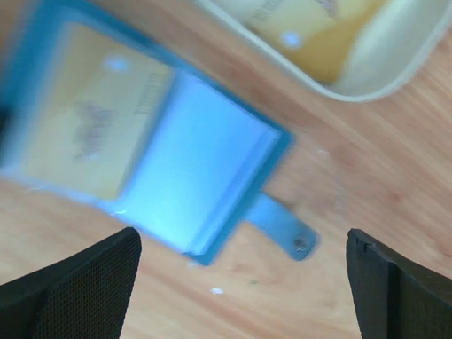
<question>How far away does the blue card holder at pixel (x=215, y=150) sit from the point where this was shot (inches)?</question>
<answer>Approx. 8.9 in.</answer>
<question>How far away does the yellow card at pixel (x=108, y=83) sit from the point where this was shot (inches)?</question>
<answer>Approx. 7.9 in.</answer>
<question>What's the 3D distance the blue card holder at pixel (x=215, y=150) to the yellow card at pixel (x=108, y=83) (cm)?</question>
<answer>Approx. 6.8 cm.</answer>
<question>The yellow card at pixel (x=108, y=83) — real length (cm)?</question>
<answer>Approx. 8.4 cm.</answer>
